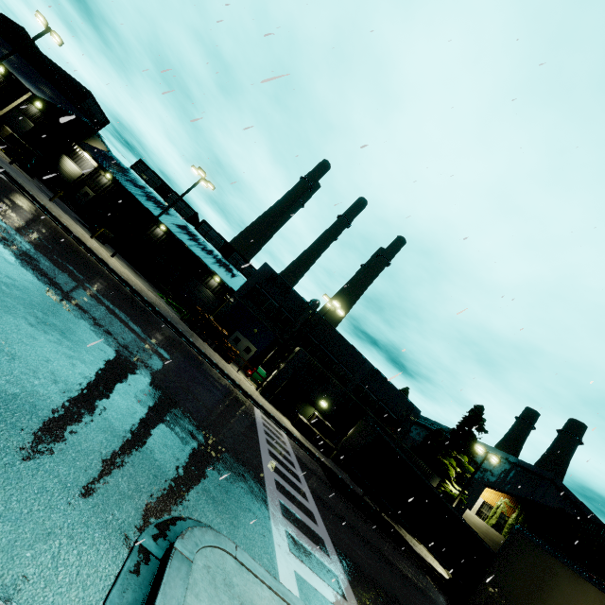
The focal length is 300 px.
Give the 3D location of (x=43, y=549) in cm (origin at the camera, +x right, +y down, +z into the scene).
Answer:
(-255, 243, 297)

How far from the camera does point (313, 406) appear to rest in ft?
83.2

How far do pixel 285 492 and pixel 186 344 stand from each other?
1173cm

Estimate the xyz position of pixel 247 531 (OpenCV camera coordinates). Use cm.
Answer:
(-113, 468, 617)

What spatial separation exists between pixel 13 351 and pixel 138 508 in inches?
135

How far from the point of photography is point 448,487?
2814 cm

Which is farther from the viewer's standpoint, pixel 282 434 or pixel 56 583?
pixel 282 434

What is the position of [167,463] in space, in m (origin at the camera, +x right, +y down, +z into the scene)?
(-2.66, 3.19, 5.98)

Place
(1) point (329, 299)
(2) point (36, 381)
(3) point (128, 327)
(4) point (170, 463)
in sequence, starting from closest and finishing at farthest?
(2) point (36, 381) → (4) point (170, 463) → (3) point (128, 327) → (1) point (329, 299)

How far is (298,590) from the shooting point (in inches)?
230

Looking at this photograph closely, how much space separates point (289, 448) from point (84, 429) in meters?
13.8

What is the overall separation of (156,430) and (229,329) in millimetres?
25779

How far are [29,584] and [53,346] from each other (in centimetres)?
487

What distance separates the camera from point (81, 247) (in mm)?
18625

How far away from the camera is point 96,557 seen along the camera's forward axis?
3.32 metres

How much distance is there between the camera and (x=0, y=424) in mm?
3768

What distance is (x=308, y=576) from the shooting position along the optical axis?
661cm

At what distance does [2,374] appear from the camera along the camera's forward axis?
4504 mm

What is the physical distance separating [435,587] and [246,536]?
17.1 m

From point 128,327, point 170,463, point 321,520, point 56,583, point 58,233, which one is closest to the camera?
point 56,583

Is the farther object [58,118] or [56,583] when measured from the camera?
[58,118]

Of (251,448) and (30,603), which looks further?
(251,448)

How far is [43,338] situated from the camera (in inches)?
247
